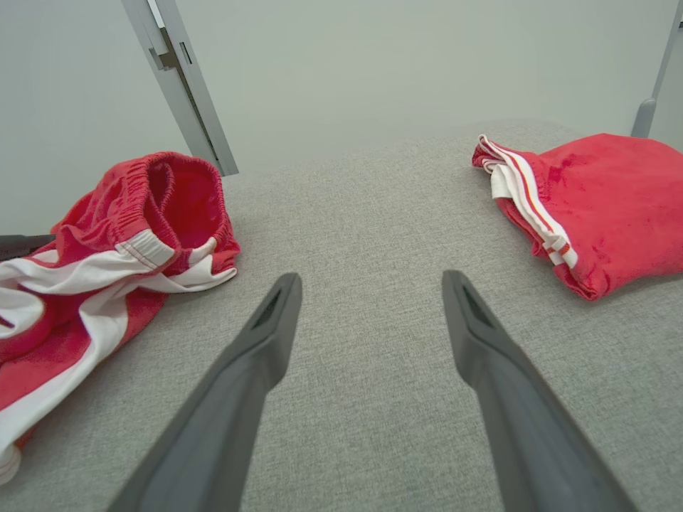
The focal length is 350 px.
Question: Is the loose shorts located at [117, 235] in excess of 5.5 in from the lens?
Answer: yes

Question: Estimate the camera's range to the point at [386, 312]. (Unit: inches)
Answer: about 8.7 in

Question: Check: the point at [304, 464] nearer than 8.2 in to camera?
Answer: yes

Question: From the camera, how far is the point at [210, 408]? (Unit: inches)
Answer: about 2.6 in

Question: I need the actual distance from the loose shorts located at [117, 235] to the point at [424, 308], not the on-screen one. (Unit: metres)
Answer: about 0.187 m

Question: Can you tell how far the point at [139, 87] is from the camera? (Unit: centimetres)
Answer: about 64.5 cm

